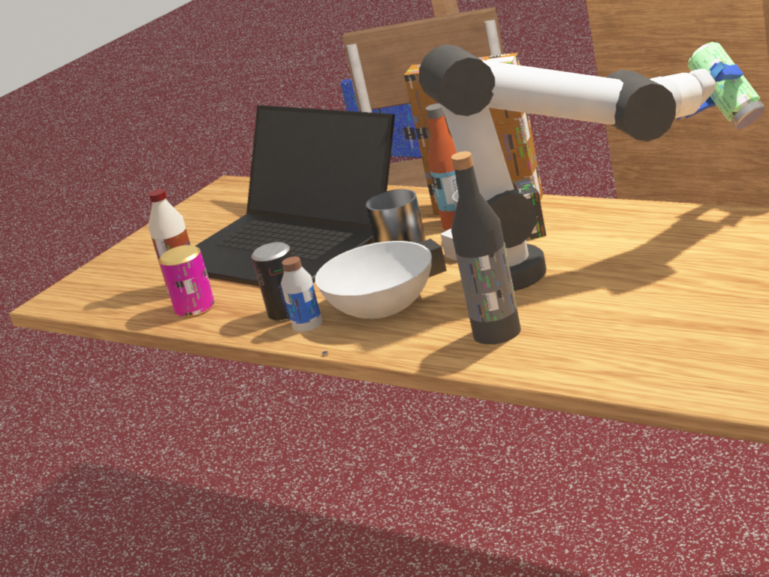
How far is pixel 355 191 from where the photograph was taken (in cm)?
283.5

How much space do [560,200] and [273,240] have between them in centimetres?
54.6

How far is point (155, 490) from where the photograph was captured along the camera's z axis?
3.805 metres

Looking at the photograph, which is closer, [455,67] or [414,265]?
[455,67]

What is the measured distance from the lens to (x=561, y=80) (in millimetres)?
2354

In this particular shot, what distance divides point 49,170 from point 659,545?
3.893 m

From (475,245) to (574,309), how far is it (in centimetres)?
22.4

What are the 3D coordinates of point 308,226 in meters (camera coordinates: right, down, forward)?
(-0.146, -0.119, 2.890)

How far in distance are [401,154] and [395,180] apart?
1.505m

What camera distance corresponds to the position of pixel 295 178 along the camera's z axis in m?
2.936

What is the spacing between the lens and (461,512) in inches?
134.97

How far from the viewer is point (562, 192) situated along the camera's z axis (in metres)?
4.973

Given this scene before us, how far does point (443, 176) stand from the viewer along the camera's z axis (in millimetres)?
2707

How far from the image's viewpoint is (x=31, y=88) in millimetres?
7632

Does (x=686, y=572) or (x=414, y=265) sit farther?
(x=686, y=572)

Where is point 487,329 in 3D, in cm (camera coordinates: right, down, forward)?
(15.8, 6.3, 231.8)

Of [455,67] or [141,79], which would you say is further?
[141,79]
